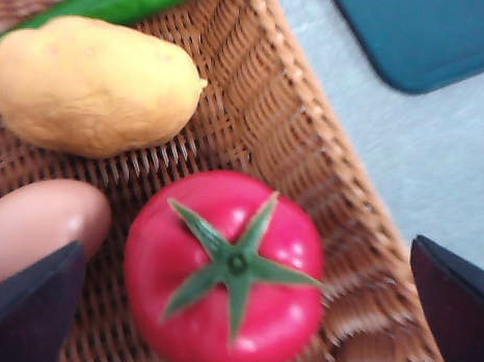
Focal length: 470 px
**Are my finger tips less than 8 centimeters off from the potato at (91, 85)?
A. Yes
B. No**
B.

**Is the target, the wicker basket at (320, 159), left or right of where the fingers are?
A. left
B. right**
B.

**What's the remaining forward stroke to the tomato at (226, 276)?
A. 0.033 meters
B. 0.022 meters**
A.

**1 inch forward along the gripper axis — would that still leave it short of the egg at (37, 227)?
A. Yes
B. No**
A.

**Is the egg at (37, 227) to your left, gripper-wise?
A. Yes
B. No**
A.

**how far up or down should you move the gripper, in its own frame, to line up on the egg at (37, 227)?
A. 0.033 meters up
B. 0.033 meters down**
B.

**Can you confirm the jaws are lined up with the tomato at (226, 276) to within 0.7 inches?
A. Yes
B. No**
B.

